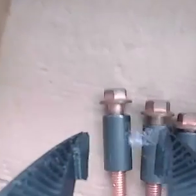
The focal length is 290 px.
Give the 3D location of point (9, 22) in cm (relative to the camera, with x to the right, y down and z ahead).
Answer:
(-6.7, -5.8, 22.8)

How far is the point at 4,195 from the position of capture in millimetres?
91

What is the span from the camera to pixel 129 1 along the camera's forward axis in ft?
0.697

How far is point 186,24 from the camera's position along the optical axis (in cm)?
20.3

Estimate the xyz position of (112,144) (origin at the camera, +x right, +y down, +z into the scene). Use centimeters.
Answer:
(0.9, 3.0, 18.9)

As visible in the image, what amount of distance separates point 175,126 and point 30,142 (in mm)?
105

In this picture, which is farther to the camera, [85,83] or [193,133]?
[85,83]

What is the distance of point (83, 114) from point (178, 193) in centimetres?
12.8

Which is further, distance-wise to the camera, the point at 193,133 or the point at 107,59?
the point at 107,59

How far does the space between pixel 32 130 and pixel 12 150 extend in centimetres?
2.0

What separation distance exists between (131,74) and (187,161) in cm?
10.9

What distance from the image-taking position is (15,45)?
228 millimetres

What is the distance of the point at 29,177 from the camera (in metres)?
0.100

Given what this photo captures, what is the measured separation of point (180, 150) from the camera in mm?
117

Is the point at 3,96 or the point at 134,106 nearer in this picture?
the point at 134,106

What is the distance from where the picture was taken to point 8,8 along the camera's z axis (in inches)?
8.72

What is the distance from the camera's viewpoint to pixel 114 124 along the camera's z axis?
18.9 cm
